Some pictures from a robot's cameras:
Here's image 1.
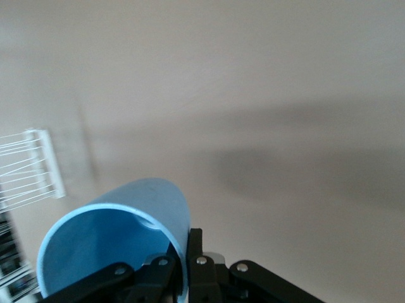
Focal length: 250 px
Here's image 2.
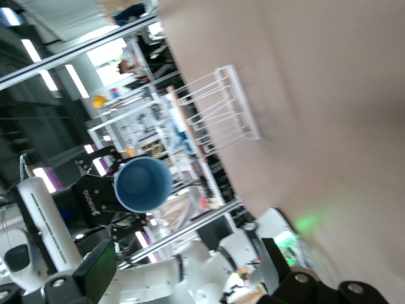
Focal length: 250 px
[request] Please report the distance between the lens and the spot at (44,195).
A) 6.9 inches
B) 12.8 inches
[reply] B
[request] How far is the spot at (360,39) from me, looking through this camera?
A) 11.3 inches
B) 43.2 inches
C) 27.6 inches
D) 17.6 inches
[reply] A
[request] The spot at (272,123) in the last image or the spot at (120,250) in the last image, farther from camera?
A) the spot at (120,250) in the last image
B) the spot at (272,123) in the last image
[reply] B
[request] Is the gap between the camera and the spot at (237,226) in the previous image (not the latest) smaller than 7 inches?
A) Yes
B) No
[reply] B
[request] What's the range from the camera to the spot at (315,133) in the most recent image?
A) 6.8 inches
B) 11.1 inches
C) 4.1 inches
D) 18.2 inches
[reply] D
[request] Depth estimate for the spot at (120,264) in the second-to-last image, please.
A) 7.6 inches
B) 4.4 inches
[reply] B
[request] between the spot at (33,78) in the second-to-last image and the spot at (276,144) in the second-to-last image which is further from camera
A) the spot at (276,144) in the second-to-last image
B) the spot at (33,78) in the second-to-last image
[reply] B
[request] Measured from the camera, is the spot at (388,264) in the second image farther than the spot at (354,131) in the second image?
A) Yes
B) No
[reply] A
